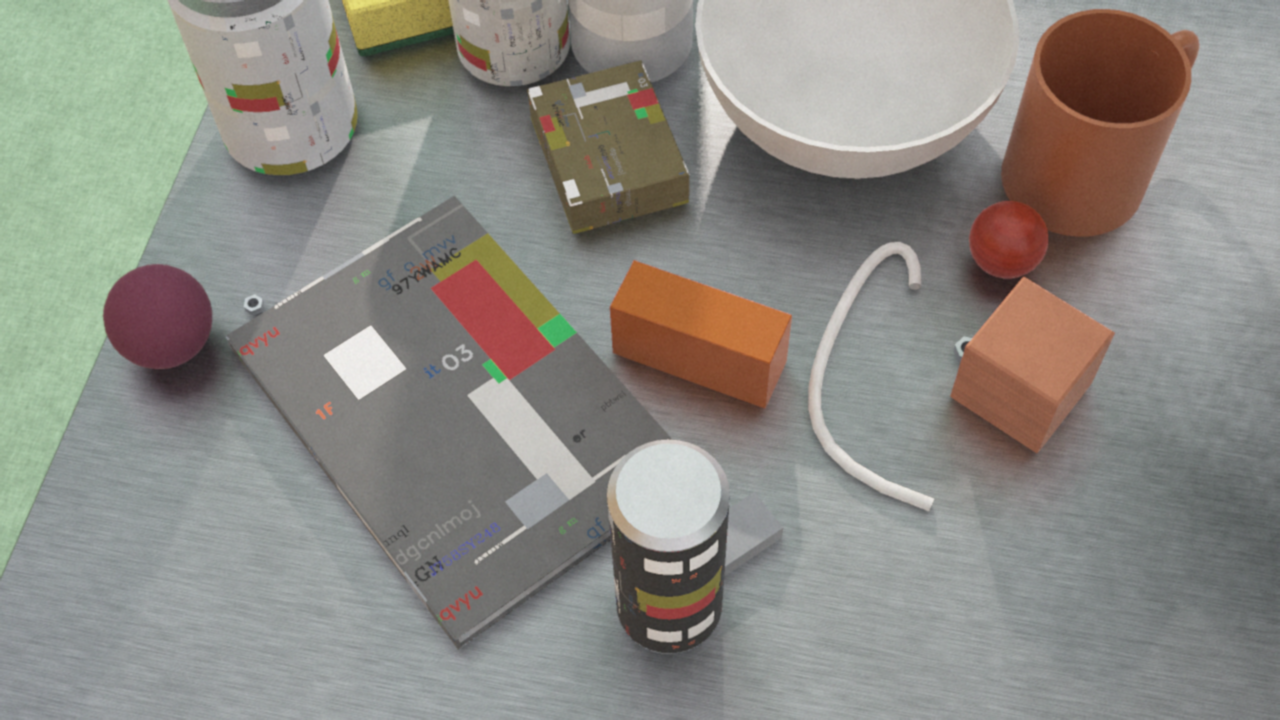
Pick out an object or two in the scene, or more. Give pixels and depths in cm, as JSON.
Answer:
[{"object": "block", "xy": [1030, 364], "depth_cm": 79.5}]

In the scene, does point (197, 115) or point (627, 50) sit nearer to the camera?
point (627, 50)

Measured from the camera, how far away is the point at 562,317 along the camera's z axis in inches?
33.97

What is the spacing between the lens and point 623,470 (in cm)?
68.1

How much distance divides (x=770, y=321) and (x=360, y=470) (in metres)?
0.227

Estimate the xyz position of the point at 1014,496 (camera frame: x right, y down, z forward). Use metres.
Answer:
(0.195, 0.071, 0.818)

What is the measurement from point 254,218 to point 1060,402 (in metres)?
0.466

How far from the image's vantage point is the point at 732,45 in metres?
0.940

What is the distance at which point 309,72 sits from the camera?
2.844 feet

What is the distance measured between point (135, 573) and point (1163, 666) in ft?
1.696

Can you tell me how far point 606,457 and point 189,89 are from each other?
4.476ft

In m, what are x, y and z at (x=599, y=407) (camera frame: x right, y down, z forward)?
(-0.021, 0.025, 0.834)

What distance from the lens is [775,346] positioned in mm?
810

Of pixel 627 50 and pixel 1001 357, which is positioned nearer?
pixel 1001 357

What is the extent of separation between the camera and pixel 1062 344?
0.800m

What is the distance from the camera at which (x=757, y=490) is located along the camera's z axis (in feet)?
2.699

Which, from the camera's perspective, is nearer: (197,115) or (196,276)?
(196,276)

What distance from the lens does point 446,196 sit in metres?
0.923
